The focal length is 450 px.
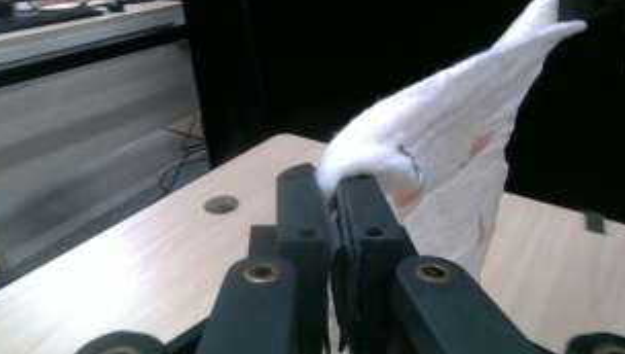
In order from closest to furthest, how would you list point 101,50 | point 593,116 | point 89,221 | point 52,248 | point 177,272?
point 177,272
point 593,116
point 101,50
point 52,248
point 89,221

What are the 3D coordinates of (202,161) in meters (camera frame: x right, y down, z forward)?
(-0.546, -0.076, 2.172)

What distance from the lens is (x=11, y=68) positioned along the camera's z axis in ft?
3.403

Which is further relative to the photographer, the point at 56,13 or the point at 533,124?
the point at 56,13

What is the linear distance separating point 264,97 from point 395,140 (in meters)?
1.167

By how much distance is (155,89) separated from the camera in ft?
6.063

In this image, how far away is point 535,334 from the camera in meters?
0.434

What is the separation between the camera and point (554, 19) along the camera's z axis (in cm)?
25.9

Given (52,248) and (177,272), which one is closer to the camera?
(177,272)

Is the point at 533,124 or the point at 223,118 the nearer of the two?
the point at 533,124

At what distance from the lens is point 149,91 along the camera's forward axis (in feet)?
5.976

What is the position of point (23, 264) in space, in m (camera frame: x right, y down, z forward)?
(-1.012, 0.307, 1.486)

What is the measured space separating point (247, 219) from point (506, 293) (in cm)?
31.8

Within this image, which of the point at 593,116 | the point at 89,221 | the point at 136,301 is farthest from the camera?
the point at 89,221

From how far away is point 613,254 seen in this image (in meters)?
0.536

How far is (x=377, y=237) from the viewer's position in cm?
7.7

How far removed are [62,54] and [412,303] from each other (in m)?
1.322

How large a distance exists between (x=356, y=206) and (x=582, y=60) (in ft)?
3.045

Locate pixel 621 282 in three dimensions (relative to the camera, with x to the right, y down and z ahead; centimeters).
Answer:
(32.7, 11.2, 49.6)

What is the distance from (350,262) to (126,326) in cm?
42.5

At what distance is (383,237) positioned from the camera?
0.077m

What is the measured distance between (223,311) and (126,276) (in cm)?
49.0

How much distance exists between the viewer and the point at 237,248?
0.544 metres
